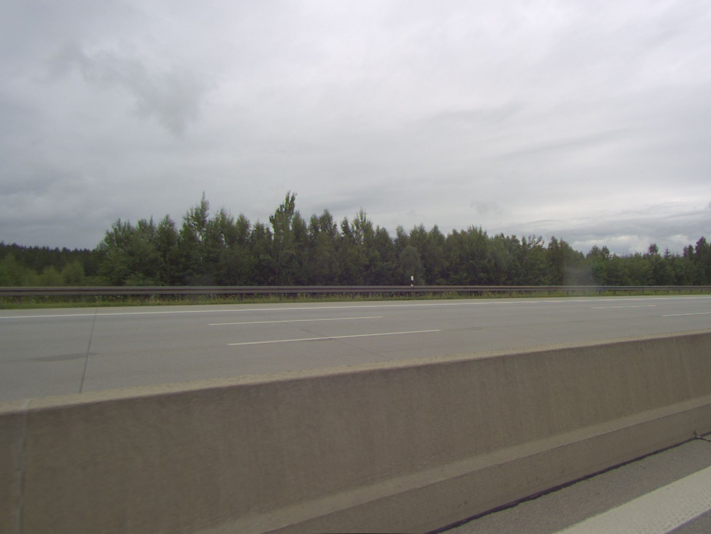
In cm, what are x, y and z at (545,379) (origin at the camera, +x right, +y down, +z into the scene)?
(142, 81, 322)

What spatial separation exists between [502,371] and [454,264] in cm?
6879

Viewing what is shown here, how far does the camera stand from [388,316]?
14.7 meters

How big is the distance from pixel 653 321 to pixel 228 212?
5164 centimetres

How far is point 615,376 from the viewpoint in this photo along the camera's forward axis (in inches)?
145

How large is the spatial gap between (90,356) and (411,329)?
289 inches

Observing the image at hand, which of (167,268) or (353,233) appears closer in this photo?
(167,268)

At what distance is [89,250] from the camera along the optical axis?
5194 cm

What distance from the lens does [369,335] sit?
10814mm

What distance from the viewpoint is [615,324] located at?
14.1 m

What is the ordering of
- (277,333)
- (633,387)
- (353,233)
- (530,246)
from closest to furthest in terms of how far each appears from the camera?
(633,387) → (277,333) → (353,233) → (530,246)

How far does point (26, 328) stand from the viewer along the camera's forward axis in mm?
11014

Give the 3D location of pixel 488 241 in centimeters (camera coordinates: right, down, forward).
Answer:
(2325, -428, 7573)

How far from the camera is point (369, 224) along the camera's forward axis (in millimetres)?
71459

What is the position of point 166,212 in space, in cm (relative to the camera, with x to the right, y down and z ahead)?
(-2197, -609, 5163)

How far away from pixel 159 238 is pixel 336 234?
2998 cm

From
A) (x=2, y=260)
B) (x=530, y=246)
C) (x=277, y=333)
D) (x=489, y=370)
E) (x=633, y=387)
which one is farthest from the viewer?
(x=530, y=246)

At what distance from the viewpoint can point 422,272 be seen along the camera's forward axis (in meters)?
66.5

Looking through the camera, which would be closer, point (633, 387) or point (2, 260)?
point (633, 387)

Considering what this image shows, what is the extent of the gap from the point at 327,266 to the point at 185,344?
50089 mm

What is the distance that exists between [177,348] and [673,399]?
8039mm

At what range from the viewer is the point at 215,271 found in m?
52.3

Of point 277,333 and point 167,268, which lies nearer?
point 277,333
